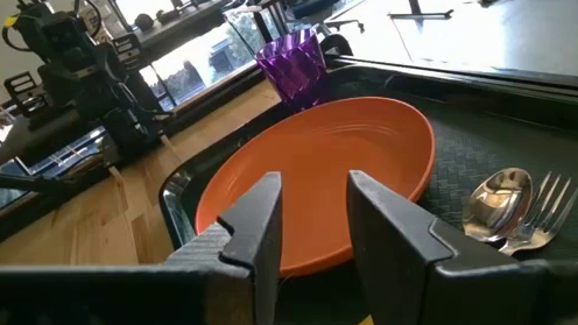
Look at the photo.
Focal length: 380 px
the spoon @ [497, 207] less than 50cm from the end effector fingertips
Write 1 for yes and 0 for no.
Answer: 1
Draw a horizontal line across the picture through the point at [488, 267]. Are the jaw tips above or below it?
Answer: above
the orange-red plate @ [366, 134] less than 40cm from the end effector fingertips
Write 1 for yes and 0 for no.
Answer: 1
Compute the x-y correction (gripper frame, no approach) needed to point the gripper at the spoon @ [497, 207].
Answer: 14.1cm to the right, 9.4cm down
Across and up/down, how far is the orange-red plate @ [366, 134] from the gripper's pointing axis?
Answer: 8.5cm to the right, 10.8cm down
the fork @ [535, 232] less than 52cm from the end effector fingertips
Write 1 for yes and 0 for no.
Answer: 1
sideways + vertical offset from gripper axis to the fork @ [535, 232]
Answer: 16.1cm to the right, 10.3cm down
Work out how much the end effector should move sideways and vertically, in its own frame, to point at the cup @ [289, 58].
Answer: 0.1cm to the left, 4.1cm down
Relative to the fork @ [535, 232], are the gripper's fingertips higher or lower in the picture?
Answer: higher
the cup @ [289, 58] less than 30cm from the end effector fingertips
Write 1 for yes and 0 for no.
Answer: 0
